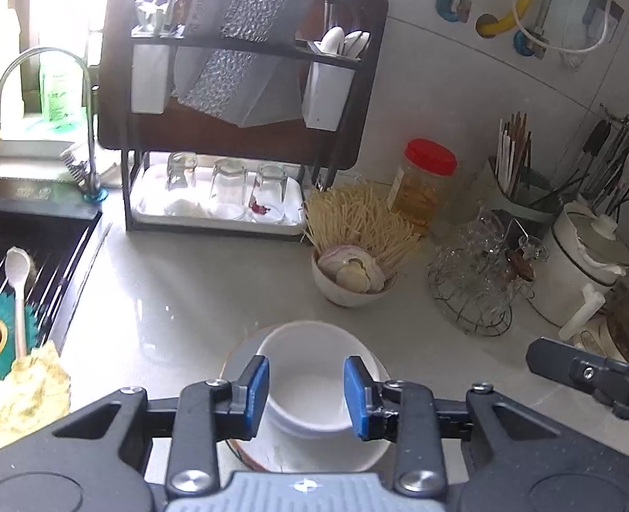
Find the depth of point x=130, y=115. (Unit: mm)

~428mm

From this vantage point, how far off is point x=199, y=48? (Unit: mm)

~388mm

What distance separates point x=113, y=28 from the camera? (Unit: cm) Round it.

~39cm

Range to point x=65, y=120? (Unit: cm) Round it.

~60cm

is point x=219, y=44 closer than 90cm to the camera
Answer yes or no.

yes

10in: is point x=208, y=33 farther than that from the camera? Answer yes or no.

yes

